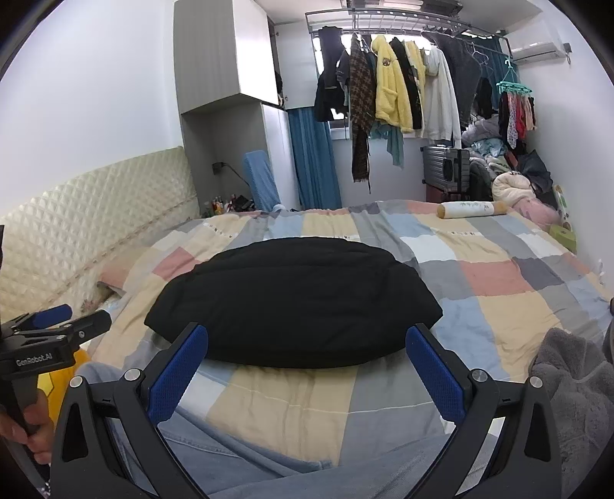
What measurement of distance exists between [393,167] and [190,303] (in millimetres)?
2346

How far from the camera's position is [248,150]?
61.46 inches

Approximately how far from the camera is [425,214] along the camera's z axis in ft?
3.084

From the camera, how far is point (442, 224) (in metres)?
0.827

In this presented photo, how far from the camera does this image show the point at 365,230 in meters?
0.888

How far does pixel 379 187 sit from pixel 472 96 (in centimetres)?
141.8

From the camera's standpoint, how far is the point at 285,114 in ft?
6.300

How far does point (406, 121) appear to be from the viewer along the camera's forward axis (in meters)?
1.143

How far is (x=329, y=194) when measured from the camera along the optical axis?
234.9cm

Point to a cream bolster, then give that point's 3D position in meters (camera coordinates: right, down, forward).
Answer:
[472, 209], at (0.751, -0.205, 0.842)

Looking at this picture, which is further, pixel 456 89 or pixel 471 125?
pixel 471 125

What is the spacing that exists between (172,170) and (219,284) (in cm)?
104.3

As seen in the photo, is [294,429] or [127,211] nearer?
[294,429]

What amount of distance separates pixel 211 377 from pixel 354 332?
0.284 metres

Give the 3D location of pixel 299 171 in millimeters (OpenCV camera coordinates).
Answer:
(-54, -847, 2267)

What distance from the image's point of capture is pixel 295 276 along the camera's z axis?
0.438m

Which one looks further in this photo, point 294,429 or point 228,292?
point 228,292

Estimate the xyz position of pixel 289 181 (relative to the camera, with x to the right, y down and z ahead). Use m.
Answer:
(-0.130, -0.661, 2.036)
